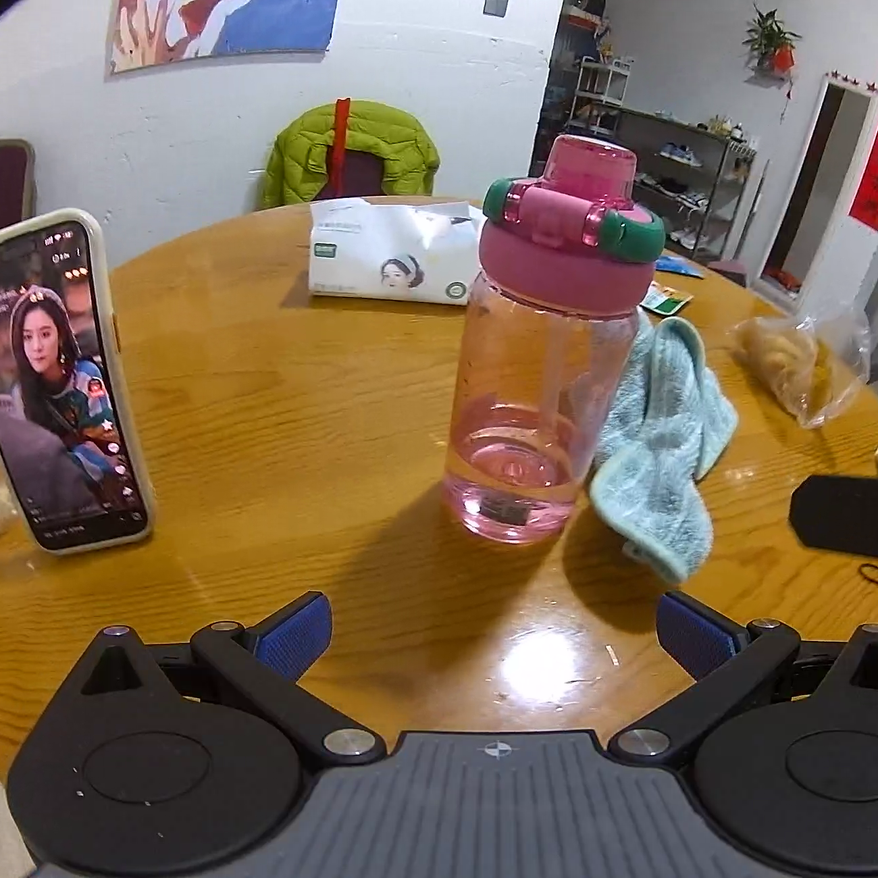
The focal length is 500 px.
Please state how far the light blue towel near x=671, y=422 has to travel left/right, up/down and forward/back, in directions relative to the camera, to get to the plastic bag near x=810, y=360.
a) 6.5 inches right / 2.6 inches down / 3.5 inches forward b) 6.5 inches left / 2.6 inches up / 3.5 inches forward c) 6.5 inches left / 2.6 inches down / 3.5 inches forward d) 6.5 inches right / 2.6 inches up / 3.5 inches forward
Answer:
d)
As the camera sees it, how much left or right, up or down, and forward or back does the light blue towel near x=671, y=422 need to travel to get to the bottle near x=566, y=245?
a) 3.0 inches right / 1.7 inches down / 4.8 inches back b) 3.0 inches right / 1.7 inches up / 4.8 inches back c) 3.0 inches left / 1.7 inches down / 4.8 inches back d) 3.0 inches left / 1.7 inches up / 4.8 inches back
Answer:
d)
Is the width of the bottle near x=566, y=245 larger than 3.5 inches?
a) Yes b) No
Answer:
b)
